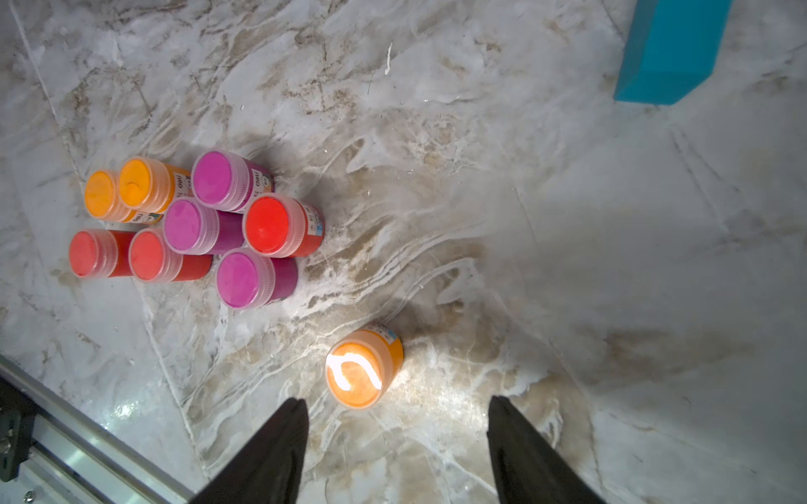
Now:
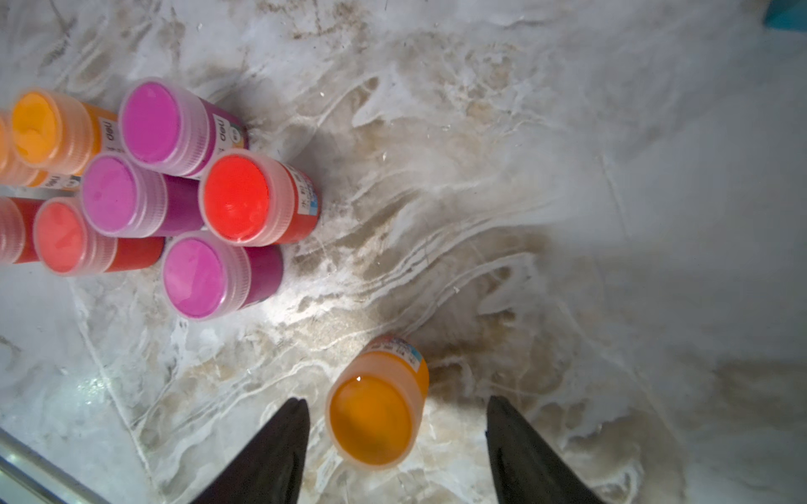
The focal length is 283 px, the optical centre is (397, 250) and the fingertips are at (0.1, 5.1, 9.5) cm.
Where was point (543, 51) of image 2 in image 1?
[473, 118]
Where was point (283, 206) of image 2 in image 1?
[297, 229]
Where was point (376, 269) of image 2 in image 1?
[364, 273]
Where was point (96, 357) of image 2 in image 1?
[157, 349]
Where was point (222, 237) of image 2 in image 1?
[256, 251]
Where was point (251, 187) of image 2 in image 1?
[276, 217]
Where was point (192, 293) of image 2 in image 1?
[236, 291]
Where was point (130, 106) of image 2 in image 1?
[199, 166]
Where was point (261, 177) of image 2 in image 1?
[283, 210]
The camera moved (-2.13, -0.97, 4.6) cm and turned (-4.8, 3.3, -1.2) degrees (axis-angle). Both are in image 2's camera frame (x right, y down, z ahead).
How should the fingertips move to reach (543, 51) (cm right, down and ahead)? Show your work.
Same point in image 1: (473, 118)
Lens distortion: small
Corrected for the turn = (473, 118) rotated by (4.8, -3.3, 1.2) degrees = (462, 92)
Disparity in x = 462 - 543 = -81 px
Pixels from centre = 462 - 397 = 65 px
Depth = (focal length * move right - pixels from centre * move ahead) / disparity = (283 * (-2.13) - 65 * 4.6) / (-81) = (-602.79 - 299) / (-81) = -901.79 / (-81) = 11.1 cm
Right of the camera ≈ 5.7 cm
Down from the camera ≈ -7.3 cm
Offset = (right, down, depth) - fingertips = (5.7, -7.3, 11.1) - (0.1, 5.1, 9.5) = (5.6, -12.4, 1.6) cm
Between the fingers? no
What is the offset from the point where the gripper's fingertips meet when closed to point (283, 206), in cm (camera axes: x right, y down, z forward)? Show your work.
Same point in image 1: (297, 229)
Lens distortion: small
Corrected for the turn = (297, 229) rotated by (4.8, -3.3, 1.2) degrees = (278, 202)
Disparity in x = 278 - 283 = -5 px, too small to triangulate
Depth by eye ≈ 10.6 cm
Right of the camera ≈ -4.3 cm
Down from the camera ≈ -1.5 cm
Offset = (right, down, depth) - fingertips = (-4.3, -1.5, 10.6) - (0.1, 5.1, 9.5) = (-4.4, -6.6, 1.1) cm
Between the fingers? no
